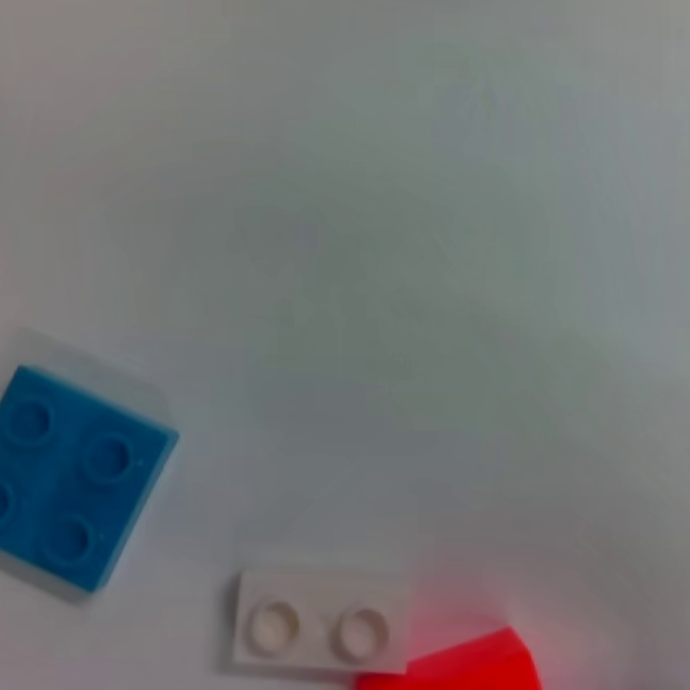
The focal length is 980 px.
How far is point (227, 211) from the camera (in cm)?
19.4
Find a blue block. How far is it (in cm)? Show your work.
Position in the image: (57, 477)
Edges: (12, 572), (100, 395)
Size in pixels = sqrt((100 - 12)^2 + (572 - 395)^2) = 198 px
Actual size ≈ 3.8 cm
Depth = focal length * actual size / size in pixels = 980 * 3.8 / 198 = 18.8 cm
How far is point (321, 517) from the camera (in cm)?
18.8
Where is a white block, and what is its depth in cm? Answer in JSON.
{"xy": [323, 619], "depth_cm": 18.0}
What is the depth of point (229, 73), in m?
0.197
